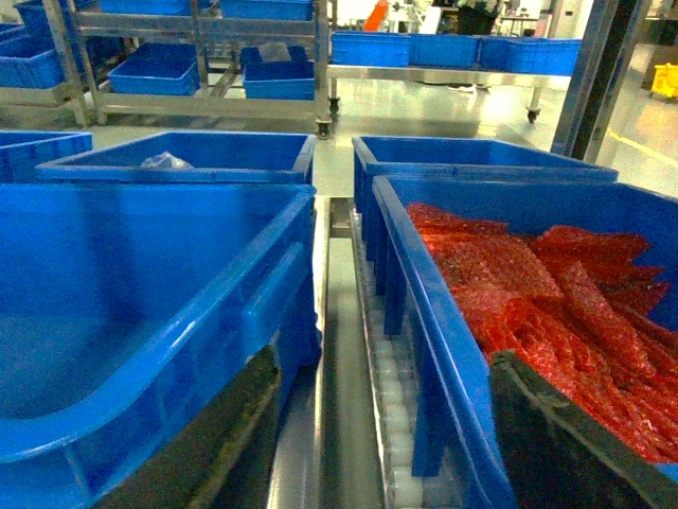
the spot at [384, 205] distance from the crate at [424, 308] - 8.7 inches
the crate at [424, 308] vs the spot at [500, 429] depth delta - 5.8 inches
range to the spot at [567, 284] - 17.7 inches
camera range to the spot at [139, 226] - 17.2 inches
the spot at [136, 160] observed depth - 32.1 inches
